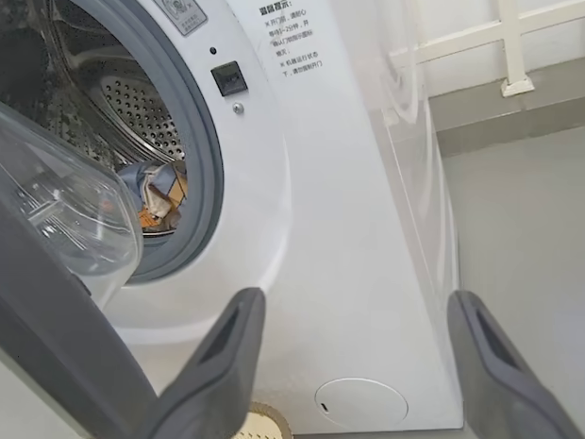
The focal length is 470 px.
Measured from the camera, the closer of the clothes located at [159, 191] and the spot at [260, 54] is the spot at [260, 54].
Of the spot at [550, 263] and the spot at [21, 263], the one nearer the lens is the spot at [21, 263].
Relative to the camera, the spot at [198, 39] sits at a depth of 33.1 cm.
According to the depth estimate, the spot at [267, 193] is 38.7 cm from the camera.
